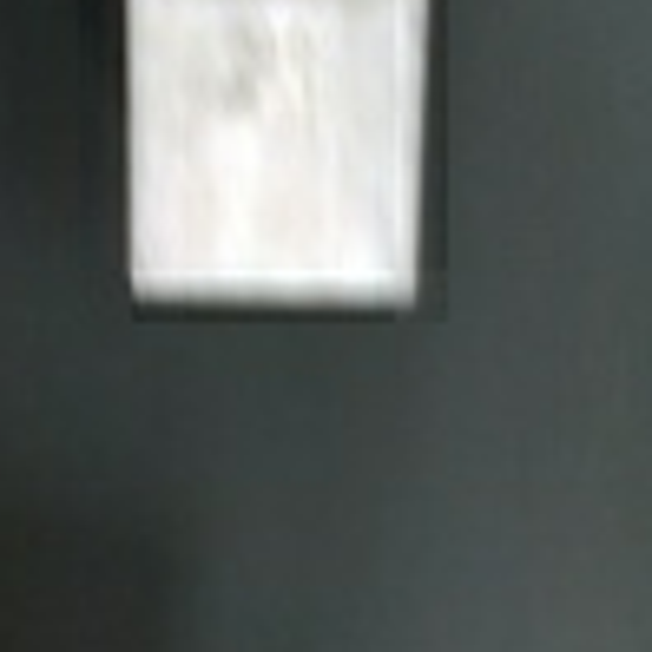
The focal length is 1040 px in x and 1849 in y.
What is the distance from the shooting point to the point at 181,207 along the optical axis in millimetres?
104

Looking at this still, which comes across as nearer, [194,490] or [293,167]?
[293,167]

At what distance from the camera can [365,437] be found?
14.6 cm

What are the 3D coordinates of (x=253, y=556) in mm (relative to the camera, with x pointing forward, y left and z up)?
(146, 10, -18)

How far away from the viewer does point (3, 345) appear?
0.14m

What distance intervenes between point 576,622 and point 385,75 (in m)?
0.07

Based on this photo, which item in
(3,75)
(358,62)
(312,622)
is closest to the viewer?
(358,62)

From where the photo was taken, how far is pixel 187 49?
10.2 cm

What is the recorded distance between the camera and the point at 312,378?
0.14m

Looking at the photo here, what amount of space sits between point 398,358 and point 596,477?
3.2cm

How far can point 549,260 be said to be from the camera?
14.6 cm

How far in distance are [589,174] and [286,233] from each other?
0.06 m

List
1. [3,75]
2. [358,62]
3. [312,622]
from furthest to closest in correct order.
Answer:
[312,622]
[3,75]
[358,62]

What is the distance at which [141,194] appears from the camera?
0.341 ft

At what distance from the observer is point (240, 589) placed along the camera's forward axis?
14.7 centimetres

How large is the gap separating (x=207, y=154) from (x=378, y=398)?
0.05 metres

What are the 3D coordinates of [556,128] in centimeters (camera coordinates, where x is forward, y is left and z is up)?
(14.3, -3.1, 1.5)

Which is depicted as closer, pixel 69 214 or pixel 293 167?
pixel 293 167

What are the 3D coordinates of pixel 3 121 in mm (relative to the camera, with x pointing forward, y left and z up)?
(130, 41, 15)

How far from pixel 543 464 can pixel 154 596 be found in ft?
0.18

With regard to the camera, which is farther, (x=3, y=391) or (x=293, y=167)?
(x=3, y=391)

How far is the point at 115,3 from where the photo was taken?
0.13 m
